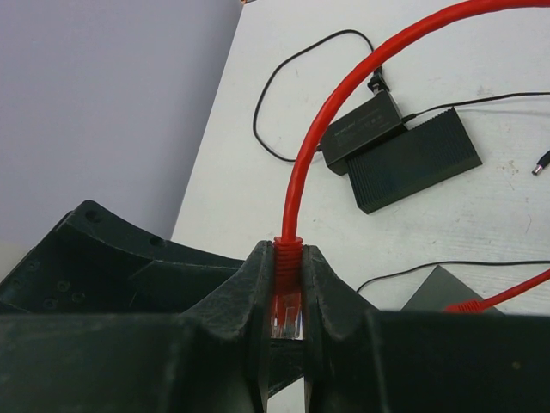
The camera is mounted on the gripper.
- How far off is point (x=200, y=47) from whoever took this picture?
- about 75 centimetres
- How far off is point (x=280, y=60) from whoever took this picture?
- about 64 centimetres
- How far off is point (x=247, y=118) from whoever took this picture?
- about 64 centimetres
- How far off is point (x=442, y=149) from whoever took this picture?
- about 39 centimetres
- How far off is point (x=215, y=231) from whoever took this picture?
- about 61 centimetres
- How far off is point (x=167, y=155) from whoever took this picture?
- about 71 centimetres
